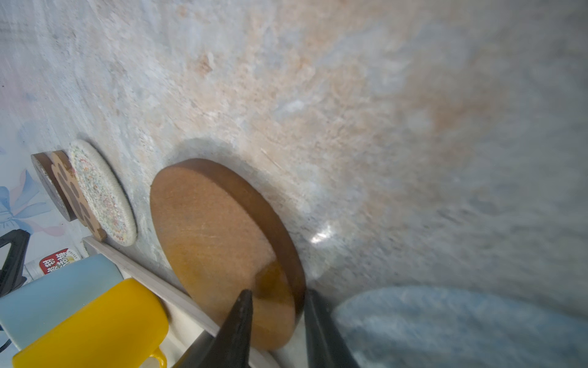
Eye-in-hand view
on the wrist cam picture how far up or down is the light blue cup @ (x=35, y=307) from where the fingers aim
5.3 inches down
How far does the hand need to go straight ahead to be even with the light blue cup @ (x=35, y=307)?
3.5 inches
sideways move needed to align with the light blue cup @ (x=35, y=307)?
10.8 inches left
